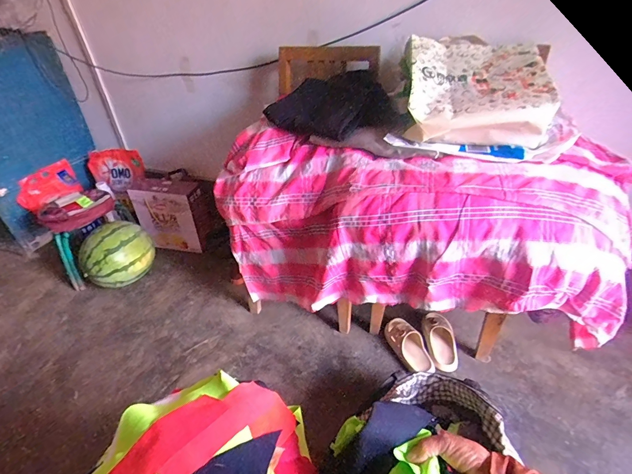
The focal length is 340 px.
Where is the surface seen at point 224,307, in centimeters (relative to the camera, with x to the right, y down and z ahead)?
(-35.2, 27.0, 130.9)

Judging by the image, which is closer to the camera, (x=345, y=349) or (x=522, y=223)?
(x=522, y=223)

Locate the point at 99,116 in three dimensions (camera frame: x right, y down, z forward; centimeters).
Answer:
(-102.1, -57.2, 160.5)

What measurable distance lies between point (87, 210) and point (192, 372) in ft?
2.698

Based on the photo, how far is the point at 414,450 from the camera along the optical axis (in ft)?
1.476

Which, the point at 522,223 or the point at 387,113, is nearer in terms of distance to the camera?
the point at 522,223

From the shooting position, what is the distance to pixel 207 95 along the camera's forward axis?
1421 millimetres

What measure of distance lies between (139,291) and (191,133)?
2.450ft

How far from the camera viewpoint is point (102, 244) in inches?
49.02

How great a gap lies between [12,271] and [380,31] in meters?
1.743

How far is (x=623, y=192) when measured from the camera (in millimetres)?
871

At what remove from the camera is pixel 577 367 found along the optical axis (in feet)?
3.525

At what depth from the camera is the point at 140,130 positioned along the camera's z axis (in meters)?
1.633

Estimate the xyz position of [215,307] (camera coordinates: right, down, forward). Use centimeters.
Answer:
(-38.9, 27.1, 131.4)

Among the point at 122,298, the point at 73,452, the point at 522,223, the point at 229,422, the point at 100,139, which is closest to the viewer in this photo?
the point at 229,422

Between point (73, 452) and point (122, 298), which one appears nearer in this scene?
point (73, 452)

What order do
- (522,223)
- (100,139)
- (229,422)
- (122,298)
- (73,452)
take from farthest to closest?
(100,139), (122,298), (73,452), (522,223), (229,422)

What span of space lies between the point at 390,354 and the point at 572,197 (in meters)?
0.675

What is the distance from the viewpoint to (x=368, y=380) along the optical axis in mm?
1056

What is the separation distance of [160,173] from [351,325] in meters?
1.173

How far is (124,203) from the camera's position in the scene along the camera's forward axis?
168.9cm

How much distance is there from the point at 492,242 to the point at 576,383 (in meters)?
0.677

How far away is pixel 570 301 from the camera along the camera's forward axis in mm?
751
